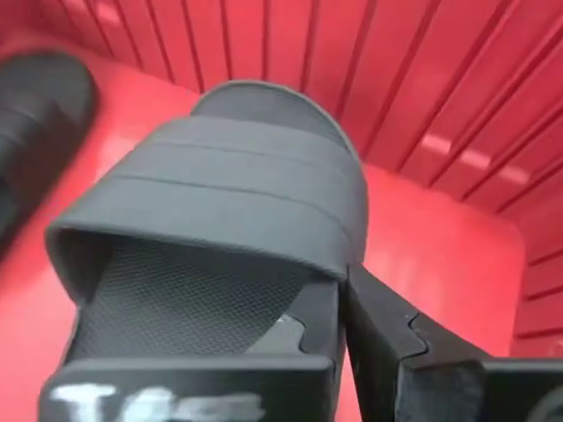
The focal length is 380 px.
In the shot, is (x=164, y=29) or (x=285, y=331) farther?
(x=164, y=29)

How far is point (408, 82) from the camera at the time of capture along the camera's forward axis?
249mm

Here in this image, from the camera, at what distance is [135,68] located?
36.6cm

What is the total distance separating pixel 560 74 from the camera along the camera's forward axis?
20.1 centimetres

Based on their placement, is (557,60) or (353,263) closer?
(353,263)

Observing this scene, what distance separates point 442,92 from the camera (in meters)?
0.244

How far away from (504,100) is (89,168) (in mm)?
321

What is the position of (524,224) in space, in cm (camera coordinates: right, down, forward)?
(20.6, 1.1, 30.9)

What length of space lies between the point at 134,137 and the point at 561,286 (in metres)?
0.360

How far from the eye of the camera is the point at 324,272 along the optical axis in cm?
9.6

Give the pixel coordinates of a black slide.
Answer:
(221, 201)

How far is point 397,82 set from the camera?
0.253m

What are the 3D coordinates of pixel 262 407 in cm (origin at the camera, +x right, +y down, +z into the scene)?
(-0.2, 1.9, 3.6)

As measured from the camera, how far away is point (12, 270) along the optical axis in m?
0.292

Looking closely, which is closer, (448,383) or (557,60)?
(448,383)

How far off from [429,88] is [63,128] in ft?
0.912

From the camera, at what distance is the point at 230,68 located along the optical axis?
1.016 feet

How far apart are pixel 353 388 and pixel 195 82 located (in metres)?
0.285
